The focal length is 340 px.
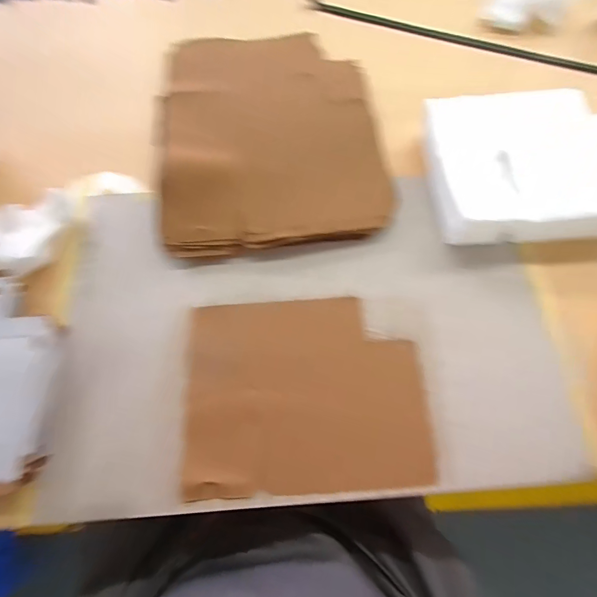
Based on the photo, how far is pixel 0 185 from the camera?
0.484 meters

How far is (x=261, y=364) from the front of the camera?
1.216ft

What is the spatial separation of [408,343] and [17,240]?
0.449m

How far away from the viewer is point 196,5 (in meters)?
0.548

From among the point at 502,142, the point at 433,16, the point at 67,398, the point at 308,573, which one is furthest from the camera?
the point at 433,16

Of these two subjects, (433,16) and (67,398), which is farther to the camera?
(433,16)

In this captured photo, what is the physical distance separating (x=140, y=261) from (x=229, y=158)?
0.526 feet

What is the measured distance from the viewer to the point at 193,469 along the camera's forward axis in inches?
13.16

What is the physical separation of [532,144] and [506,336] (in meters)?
0.219

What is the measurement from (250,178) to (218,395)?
9.95 inches

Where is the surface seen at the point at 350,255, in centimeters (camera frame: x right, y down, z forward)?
(6.2, -5.1, 41.0)

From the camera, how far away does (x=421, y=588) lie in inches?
14.48

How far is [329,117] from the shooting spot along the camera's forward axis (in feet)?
1.446

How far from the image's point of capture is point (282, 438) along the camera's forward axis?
356 millimetres

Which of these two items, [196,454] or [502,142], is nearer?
[196,454]

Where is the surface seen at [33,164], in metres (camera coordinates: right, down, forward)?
(-0.401, -0.202, 0.520)

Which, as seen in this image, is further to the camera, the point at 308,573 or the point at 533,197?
the point at 533,197

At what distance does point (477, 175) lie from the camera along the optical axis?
0.390 m

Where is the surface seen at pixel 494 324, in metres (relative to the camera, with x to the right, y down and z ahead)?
(0.227, 0.030, 0.399)

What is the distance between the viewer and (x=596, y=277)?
0.390 metres

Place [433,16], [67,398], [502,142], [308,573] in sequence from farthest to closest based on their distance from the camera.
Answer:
[433,16] → [502,142] → [67,398] → [308,573]

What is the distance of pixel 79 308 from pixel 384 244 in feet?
1.159

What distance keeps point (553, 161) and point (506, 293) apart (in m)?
0.154
